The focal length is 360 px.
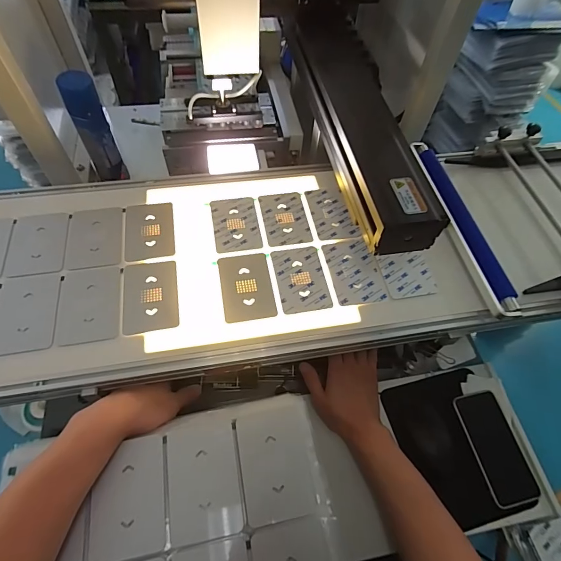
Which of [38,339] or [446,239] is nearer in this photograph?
[38,339]

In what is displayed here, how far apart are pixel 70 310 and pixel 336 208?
0.440m

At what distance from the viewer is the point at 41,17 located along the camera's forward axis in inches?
29.78

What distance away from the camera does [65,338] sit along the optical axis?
0.483 meters

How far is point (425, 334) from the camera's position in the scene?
0.533m

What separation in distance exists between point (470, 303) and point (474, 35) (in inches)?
45.78

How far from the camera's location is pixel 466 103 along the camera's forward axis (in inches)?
56.52

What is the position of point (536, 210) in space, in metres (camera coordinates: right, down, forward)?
(0.450, -0.123, 0.636)

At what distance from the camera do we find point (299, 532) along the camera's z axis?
15.51 inches

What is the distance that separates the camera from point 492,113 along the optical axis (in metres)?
1.390

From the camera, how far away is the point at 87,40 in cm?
148.0

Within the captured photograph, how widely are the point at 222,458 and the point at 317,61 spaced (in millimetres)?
635

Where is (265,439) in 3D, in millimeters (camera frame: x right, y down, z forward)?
(-19, 192, 437)

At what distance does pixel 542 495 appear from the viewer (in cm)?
54.7

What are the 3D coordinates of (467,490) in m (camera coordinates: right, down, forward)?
(0.276, 0.310, 0.534)

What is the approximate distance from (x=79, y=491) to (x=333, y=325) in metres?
0.351

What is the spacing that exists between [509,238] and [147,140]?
36.93 inches

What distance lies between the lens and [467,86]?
1414 millimetres

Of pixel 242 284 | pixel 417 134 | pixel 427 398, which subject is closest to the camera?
pixel 242 284

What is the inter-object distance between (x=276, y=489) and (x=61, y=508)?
222mm

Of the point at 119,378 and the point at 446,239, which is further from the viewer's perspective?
the point at 446,239

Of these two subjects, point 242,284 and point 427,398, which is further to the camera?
point 427,398

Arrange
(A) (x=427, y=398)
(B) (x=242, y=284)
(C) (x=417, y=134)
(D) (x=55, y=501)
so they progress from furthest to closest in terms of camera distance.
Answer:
1. (C) (x=417, y=134)
2. (A) (x=427, y=398)
3. (B) (x=242, y=284)
4. (D) (x=55, y=501)
